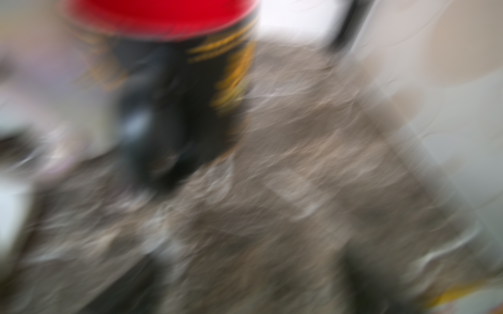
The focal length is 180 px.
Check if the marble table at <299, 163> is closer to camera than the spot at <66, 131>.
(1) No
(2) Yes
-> 1
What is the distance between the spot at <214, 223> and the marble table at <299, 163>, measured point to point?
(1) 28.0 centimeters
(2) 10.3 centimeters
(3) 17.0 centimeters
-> 2
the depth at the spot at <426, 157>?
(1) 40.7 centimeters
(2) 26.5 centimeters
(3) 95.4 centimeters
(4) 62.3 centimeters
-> 2
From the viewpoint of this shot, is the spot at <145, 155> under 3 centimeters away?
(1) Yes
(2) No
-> 2
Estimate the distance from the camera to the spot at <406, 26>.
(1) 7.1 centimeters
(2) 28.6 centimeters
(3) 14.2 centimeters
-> 2
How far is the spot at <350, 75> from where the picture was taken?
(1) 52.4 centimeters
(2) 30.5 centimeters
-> 2
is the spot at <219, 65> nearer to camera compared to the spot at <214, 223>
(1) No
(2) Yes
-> 2
